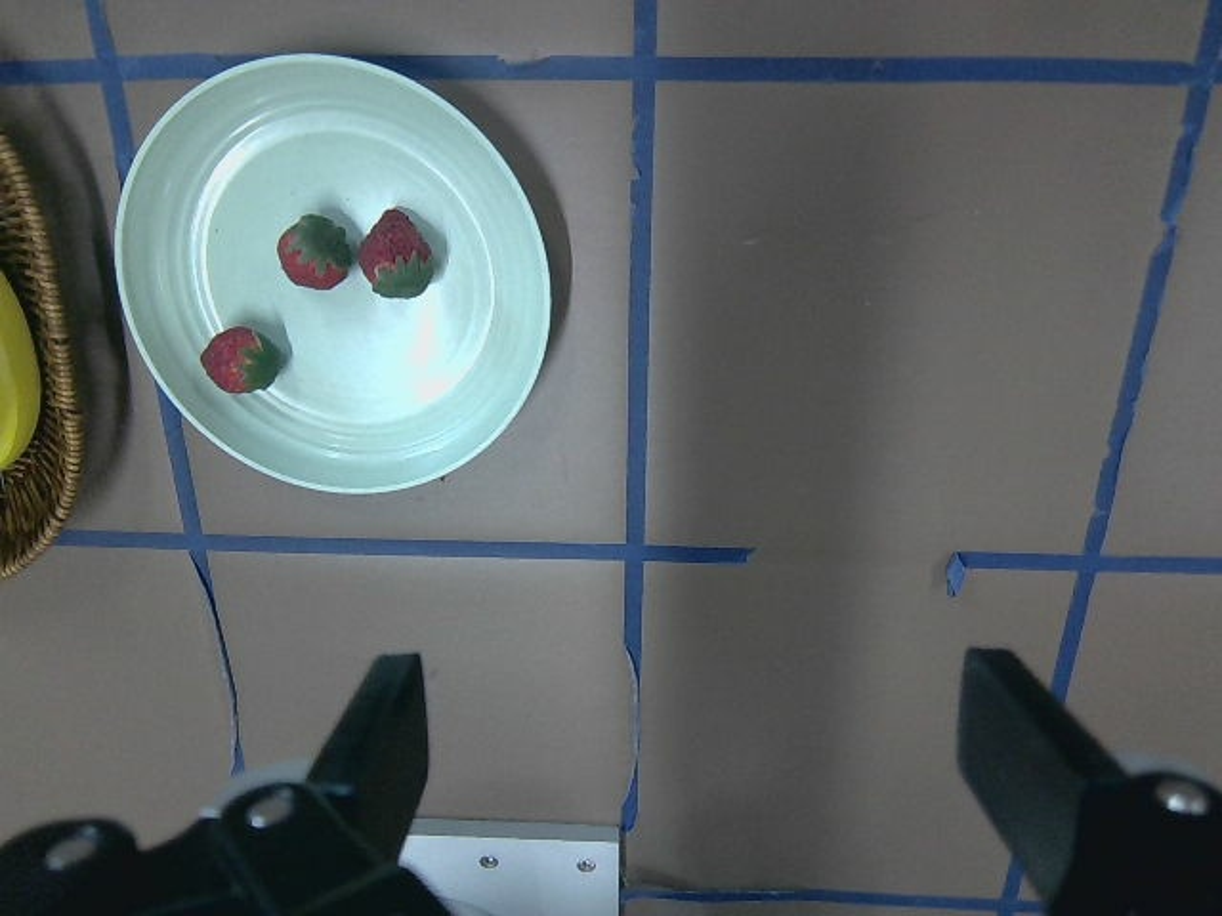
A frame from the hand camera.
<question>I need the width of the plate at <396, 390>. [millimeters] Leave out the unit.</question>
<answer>195</answer>
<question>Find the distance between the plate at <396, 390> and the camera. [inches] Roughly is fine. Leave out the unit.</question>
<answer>17</answer>
